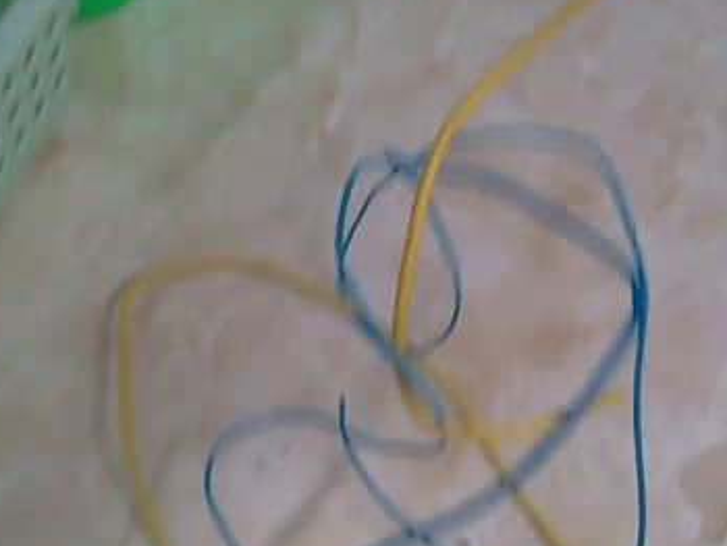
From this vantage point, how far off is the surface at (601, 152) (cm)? Approximately 36.8cm.
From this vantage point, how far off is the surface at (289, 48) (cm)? Approximately 36.2cm.
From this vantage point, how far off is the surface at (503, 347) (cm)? Approximately 31.4cm.
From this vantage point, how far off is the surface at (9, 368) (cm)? Approximately 27.5cm.
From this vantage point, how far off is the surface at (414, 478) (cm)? Approximately 28.5cm.
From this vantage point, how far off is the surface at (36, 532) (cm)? Approximately 25.3cm.
